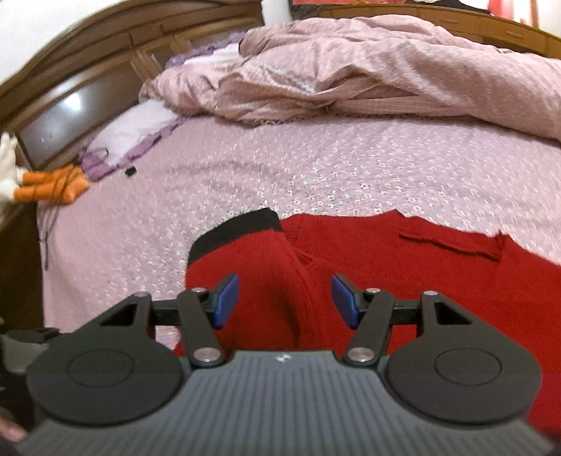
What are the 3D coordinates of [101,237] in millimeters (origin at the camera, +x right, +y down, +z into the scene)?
(-330, 22, 405)

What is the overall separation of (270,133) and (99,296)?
466mm

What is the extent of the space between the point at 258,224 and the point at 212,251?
51 millimetres

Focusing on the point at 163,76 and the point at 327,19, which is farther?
the point at 163,76

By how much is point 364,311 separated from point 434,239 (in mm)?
217

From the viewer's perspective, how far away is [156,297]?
0.29 m

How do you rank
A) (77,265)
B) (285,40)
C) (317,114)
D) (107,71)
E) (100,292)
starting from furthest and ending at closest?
(107,71), (285,40), (317,114), (77,265), (100,292)

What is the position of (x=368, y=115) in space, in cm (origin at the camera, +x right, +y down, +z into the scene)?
(19.4, -24.6, 51.8)

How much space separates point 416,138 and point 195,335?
0.49 meters

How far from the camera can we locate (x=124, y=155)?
67.6 centimetres

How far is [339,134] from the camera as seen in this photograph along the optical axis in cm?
48.5

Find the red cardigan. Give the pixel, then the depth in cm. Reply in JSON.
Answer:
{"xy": [404, 280], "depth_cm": 22.9}

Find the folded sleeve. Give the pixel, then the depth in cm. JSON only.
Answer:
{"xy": [252, 277], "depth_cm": 19.7}

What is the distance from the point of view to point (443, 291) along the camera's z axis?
0.21 m

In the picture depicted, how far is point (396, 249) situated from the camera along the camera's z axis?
10.14 inches

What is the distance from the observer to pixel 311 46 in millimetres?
551

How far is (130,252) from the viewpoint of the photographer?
1.174ft

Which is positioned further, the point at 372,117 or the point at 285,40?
the point at 285,40

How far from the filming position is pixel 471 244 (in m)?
0.23
